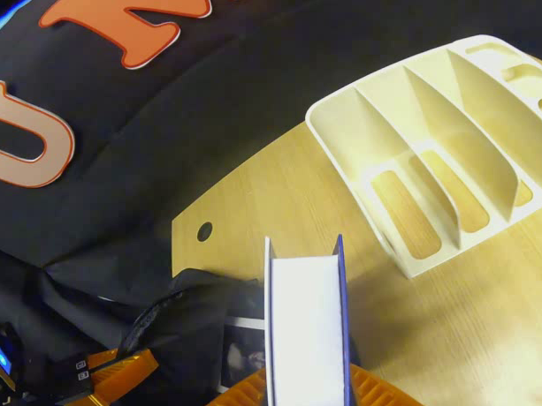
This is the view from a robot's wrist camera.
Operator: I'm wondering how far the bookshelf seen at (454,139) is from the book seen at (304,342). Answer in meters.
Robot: Roughly 0.389 meters in a straight line.
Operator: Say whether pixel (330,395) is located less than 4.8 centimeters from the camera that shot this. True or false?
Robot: false
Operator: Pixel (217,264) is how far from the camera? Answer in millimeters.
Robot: The depth is 607 millimeters.
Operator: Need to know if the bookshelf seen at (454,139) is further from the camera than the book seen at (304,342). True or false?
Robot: true
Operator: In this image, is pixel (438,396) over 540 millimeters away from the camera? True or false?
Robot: false
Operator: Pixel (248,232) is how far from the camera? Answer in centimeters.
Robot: 59.8 centimeters, roughly.
